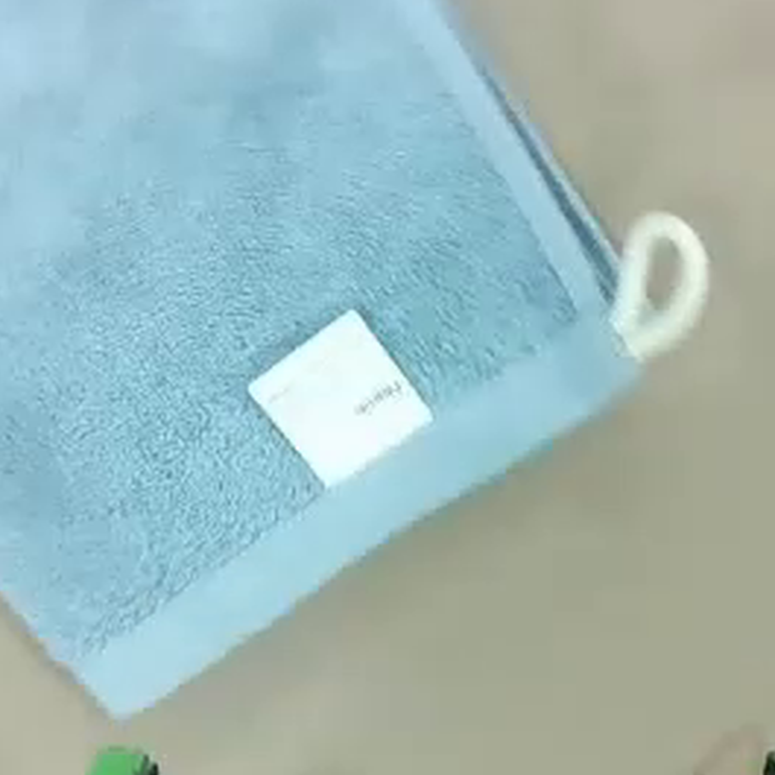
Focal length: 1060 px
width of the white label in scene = 3.1 cm
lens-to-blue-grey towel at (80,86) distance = 22.3 cm
